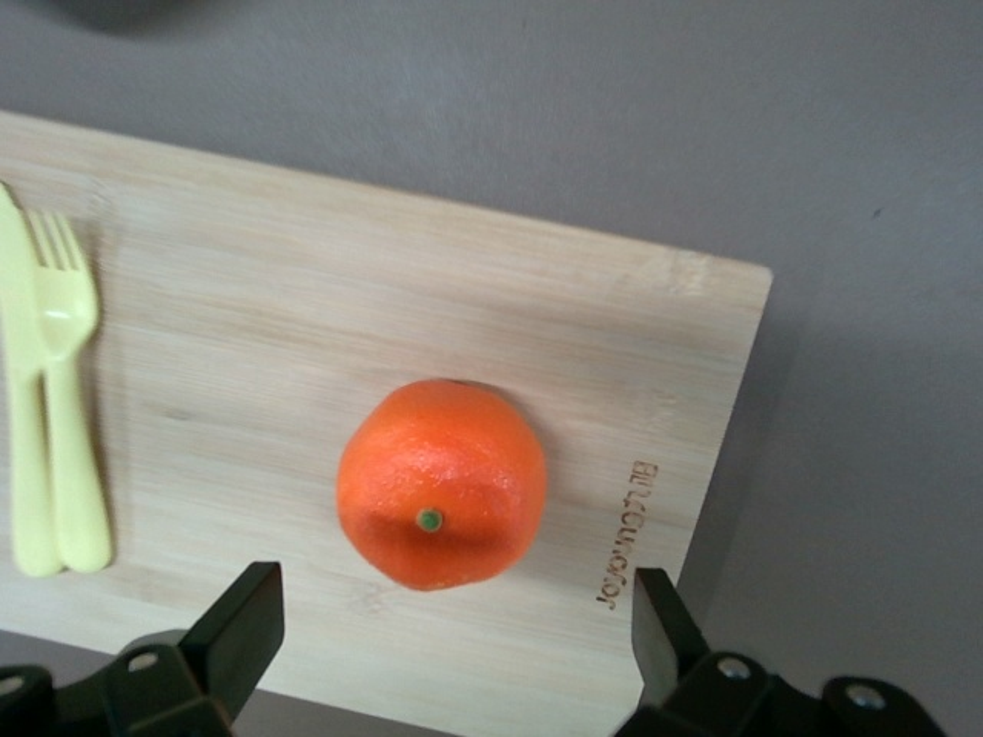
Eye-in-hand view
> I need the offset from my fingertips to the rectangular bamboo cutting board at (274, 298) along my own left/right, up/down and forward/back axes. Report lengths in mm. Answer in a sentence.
Travel 78 mm to the left, 86 mm up and 80 mm forward.
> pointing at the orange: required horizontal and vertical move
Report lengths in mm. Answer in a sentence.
Translate 7 mm to the left and 30 mm up.
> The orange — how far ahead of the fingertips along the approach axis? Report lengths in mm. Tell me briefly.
Roughly 29 mm ahead of the tips.
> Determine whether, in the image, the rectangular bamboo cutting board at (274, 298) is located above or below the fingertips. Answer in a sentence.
In the image, the rectangular bamboo cutting board at (274, 298) is above the fingertips.
